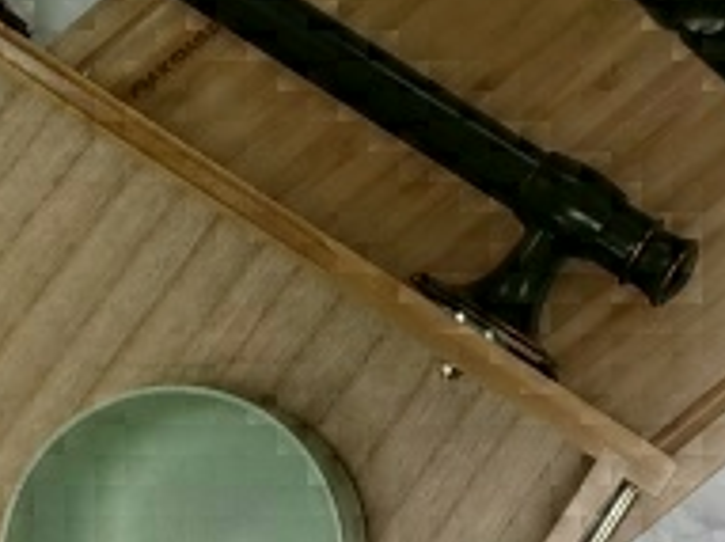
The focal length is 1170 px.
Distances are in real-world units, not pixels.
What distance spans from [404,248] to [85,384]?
0.13 m

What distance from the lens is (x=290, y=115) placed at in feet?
1.54

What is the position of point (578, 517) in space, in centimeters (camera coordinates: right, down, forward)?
(6.1, 7.0, 32.7)

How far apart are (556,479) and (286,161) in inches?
6.42

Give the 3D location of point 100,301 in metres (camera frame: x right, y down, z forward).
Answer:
(-0.096, 0.012, 0.458)

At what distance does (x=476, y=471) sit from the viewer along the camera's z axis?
412 millimetres

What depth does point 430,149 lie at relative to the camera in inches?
14.91

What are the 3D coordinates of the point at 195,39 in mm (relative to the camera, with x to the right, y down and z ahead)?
(-64, -90, 481)

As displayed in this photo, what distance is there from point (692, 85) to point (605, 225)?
10.5 cm

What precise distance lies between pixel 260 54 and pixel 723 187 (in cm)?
18.7

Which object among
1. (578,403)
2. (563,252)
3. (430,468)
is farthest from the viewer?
(430,468)

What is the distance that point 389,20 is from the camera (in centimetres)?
46.5

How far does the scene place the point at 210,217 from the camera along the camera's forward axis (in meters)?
0.45

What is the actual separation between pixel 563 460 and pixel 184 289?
15.4 centimetres

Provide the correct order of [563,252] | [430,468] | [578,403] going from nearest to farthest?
1. [578,403]
2. [563,252]
3. [430,468]

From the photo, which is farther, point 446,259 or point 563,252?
point 446,259

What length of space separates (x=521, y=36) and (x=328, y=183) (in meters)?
0.09

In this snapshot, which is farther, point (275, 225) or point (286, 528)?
point (286, 528)

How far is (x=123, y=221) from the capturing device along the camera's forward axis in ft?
1.51

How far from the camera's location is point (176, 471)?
43.8cm

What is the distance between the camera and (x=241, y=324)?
0.44 metres

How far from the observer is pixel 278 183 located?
466 mm

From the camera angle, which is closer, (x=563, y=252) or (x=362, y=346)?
(x=563, y=252)
